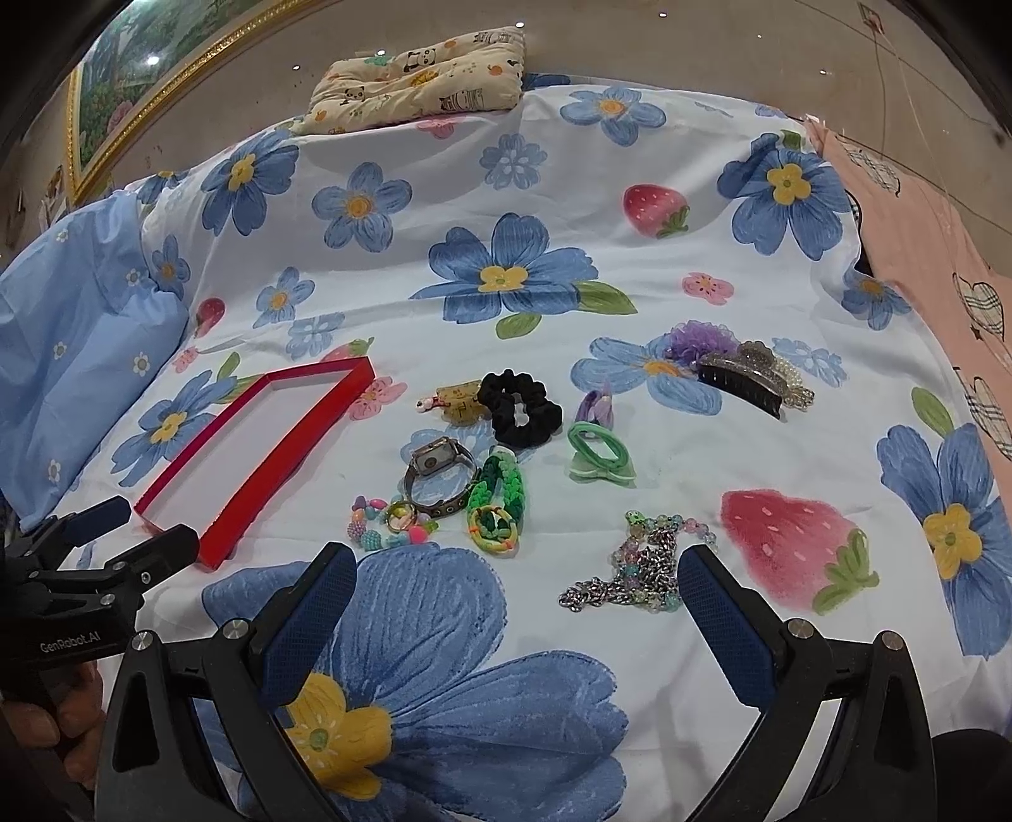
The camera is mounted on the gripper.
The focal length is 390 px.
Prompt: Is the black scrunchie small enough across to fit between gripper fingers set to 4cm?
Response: no

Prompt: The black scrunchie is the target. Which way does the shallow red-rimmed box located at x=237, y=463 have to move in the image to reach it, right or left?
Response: right

